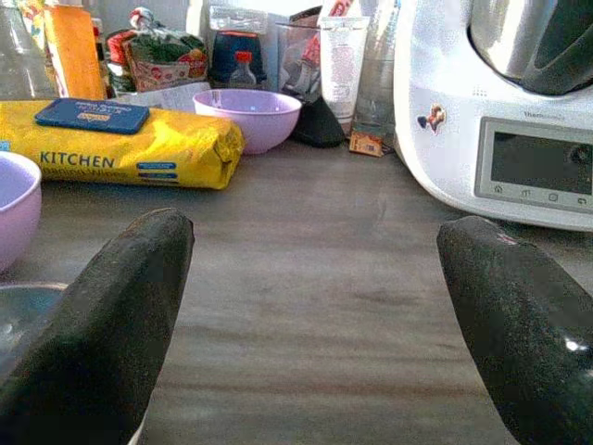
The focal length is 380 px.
**Determine whether the spot at x=480, y=302 or the spot at x=18, y=146 is closer to the camera.
Options: the spot at x=18, y=146 | the spot at x=480, y=302**
the spot at x=480, y=302

**distance camera the spot at x=568, y=107
Options: 8.0 cm | 34.2 cm | 16.6 cm | 3.9 cm**
34.2 cm

**Taking depth into account, what's the distance between the spot at x=480, y=302 and the spot at x=18, y=146?
Options: 10.4 cm | 35.6 cm | 19.3 cm**
35.6 cm

